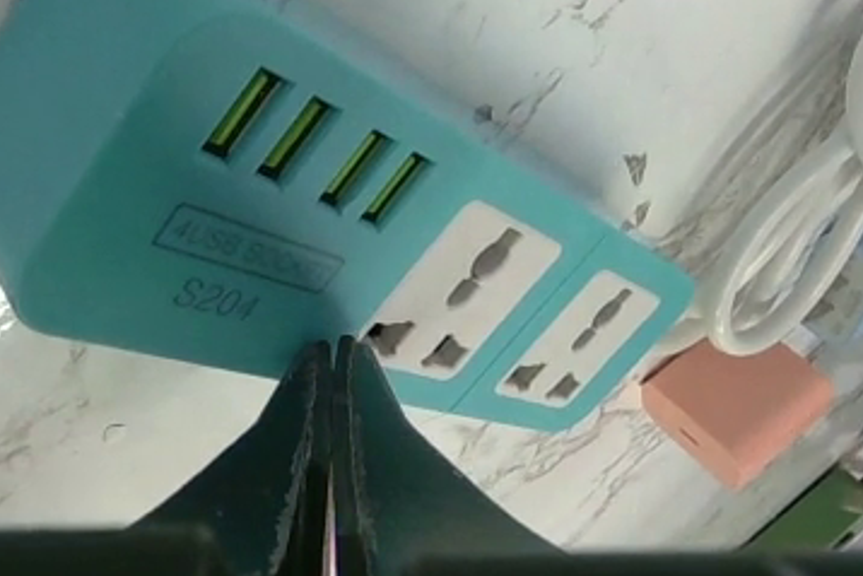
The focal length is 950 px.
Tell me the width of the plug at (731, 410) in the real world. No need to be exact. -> For the plug at (731, 410), the width is 0.05 m.
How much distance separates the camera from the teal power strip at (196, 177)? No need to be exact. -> The camera's distance to the teal power strip at (196, 177) comes out to 0.11 m.
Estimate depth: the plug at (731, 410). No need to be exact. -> The z-distance from the camera to the plug at (731, 410) is 0.30 m.
